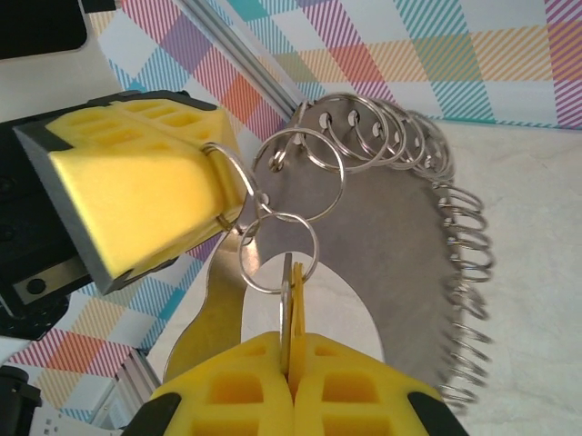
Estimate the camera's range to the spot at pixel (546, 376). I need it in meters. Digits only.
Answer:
0.388
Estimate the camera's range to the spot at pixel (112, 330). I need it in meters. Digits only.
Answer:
0.824
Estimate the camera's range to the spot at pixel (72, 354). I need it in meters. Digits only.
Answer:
0.780
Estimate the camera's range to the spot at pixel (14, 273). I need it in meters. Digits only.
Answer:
0.126
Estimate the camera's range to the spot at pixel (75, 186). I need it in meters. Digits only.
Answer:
0.083
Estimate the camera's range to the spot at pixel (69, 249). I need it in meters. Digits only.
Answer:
0.137
